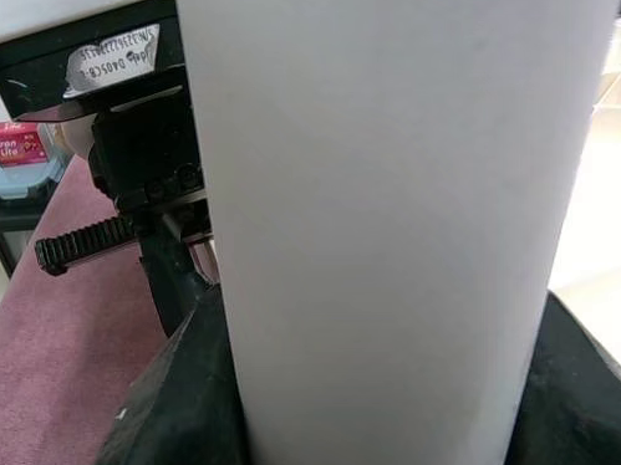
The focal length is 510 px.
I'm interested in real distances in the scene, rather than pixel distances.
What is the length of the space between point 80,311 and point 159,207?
0.446 feet

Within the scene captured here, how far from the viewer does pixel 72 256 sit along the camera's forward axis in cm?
16.5

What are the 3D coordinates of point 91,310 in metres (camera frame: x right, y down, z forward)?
(-0.108, 0.038, 0.248)

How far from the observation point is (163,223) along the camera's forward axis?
148 millimetres

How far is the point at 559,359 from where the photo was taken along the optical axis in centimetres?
5.8

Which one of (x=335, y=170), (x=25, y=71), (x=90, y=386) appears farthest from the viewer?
(x=90, y=386)

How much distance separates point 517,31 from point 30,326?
25.4 cm

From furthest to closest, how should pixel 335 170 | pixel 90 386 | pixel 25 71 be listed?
pixel 90 386 → pixel 25 71 → pixel 335 170

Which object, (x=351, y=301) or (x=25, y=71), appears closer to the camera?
(x=351, y=301)

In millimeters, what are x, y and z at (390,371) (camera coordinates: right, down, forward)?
(9, 15, 54)

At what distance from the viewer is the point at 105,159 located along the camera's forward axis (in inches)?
5.36

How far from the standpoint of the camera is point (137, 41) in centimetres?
9.7

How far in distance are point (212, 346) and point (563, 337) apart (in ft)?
0.141

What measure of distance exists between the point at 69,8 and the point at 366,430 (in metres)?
0.087

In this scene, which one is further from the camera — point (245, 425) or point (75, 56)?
point (75, 56)

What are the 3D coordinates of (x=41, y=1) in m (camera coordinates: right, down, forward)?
(-0.046, -0.040, 0.087)

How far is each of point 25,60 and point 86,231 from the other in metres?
0.082

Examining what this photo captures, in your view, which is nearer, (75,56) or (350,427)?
(350,427)

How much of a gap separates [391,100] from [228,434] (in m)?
0.042

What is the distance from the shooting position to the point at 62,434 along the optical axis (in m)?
0.199

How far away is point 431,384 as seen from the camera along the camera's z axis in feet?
0.179

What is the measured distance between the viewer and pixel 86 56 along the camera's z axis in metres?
0.096

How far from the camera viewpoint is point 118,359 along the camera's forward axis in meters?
0.227
